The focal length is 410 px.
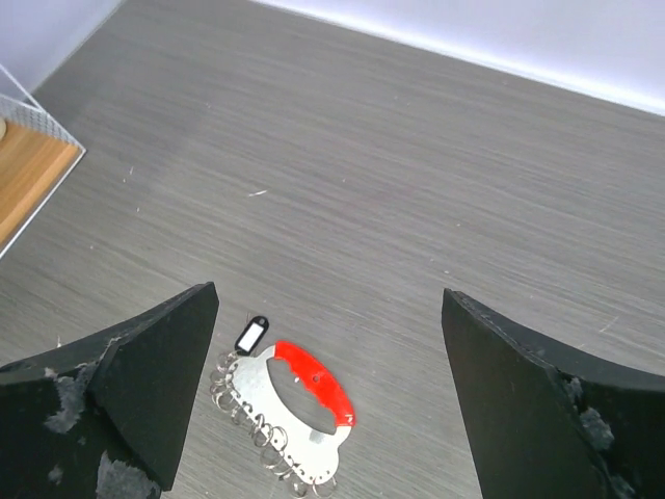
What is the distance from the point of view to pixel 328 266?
1.575 ft

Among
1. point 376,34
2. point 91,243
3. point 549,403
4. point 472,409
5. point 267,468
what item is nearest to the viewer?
point 549,403

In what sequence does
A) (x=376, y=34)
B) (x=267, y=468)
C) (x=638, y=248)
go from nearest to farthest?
(x=267, y=468)
(x=638, y=248)
(x=376, y=34)

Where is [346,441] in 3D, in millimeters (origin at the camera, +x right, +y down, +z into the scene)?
(12, 190, 401)

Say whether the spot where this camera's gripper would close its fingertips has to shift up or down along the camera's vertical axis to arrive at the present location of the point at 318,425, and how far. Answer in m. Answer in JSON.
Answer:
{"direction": "down", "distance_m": 0.160}

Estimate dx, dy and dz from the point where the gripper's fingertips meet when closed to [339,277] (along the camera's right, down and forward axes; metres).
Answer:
(0.009, 0.014, 0.324)

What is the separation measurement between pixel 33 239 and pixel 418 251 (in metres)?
0.490

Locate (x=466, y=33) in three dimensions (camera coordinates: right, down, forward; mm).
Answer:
(193, -315, 591)

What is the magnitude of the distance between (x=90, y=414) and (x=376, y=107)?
56.4 centimetres

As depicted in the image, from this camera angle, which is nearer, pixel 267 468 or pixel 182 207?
pixel 267 468

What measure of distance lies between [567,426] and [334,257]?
0.417 metres

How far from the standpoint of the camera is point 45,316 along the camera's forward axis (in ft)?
1.564

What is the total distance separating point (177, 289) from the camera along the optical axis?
0.480 metres

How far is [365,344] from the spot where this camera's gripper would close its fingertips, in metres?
0.304

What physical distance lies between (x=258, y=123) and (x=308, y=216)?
17.3cm

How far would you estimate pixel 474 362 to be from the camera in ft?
0.380

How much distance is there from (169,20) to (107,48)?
0.114m

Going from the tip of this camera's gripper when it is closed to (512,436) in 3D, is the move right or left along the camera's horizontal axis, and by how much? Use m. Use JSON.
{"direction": "right", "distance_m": 0.043}

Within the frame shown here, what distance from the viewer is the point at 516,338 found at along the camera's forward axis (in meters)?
0.096

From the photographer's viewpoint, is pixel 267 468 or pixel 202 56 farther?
pixel 202 56

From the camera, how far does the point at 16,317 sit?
0.478 metres

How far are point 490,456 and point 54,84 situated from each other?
0.789m

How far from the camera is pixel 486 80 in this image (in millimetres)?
587

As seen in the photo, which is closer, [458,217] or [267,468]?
[267,468]

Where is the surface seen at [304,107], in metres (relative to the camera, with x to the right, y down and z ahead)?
(-0.042, -0.204, 0.586)

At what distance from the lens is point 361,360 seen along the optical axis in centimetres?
43.3

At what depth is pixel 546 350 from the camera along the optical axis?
0.288 feet
